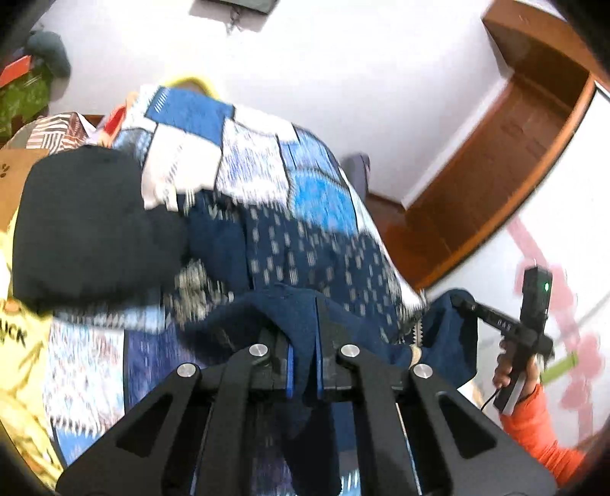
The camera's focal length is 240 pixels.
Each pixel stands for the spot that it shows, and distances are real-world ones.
**Question:** How long would a straight line from the spot at pixel <253, 273> to the spot at pixel <123, 285> be? Reply in plain English.
**Answer:** Measured in 3D, the distance from the spot at pixel <253, 273> to the spot at pixel <123, 285> is 6.6 inches.

**Question:** Check whether the distance from the camera to the spot at pixel <207, 136> is below 30 inches. (yes/no)
**Answer:** Yes

**Question:** Find the distance between the spot at pixel <417, 205> and the spot at pixel <428, 210>. Reply in plain English.
**Answer:** The spot at pixel <417, 205> and the spot at pixel <428, 210> are 5.8 inches apart.

**Question:** Depth check: is the spot at pixel <331, 392> in front of the spot at pixel <417, 205> from the camera's point of view? (yes/no)
**Answer:** Yes

